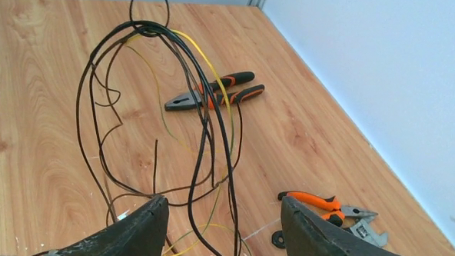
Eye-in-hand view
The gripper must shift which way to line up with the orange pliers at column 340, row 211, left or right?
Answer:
right
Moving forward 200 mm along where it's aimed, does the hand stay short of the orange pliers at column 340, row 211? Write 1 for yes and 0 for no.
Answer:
0
